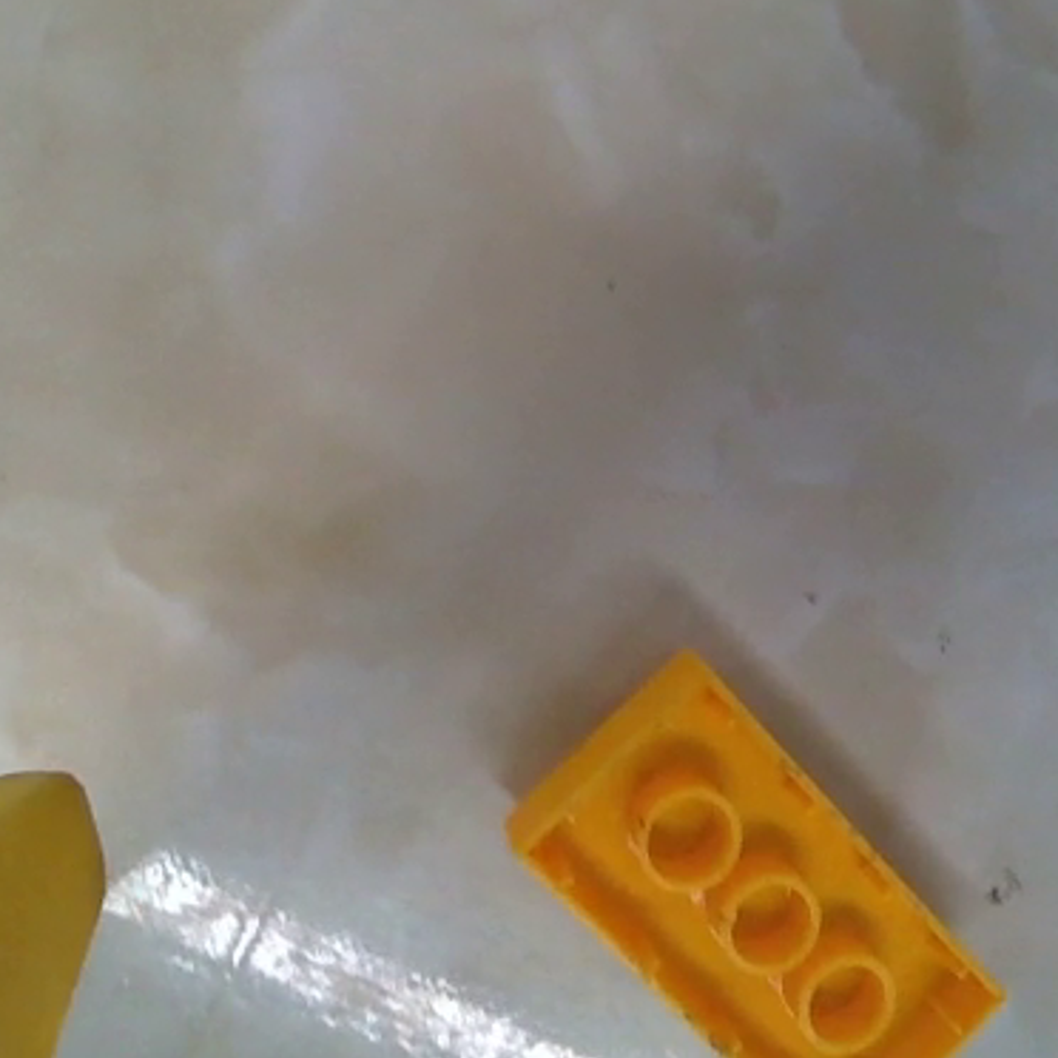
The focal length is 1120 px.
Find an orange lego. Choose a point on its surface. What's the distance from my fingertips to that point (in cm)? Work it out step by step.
Where the fingertips would meet: at (610, 838), depth ≈ 9.4 cm
Orange lego: at (681, 831), depth ≈ 13.7 cm
Forward = object depth − fingertip depth = 13.7 − 9.4 = 4.3 cm
Right of the fingertips ≈ 0.9 cm
Down from the fingertips ≈ 1.5 cm
Total distance = √(forward² + right² + down²) = √(4.3² + 0.9² + 1.5²) = 4.6 cm
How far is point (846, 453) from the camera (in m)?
0.150
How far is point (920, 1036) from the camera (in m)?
0.147
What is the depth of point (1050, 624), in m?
0.158
